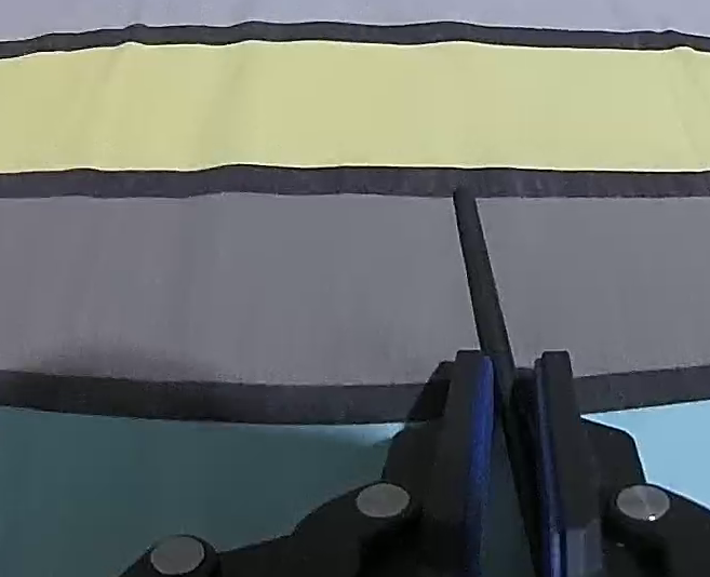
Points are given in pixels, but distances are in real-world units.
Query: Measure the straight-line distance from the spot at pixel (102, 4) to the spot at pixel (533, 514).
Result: Around 18.4 centimeters.
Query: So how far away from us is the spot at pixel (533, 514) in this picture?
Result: Around 11.4 centimeters.
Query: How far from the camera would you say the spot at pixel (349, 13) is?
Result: Around 17.8 centimeters.
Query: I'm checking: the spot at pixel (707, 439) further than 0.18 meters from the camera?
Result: No.
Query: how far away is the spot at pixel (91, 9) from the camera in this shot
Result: Around 18.5 centimeters.
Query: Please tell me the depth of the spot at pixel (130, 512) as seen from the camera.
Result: Around 11.8 centimeters.
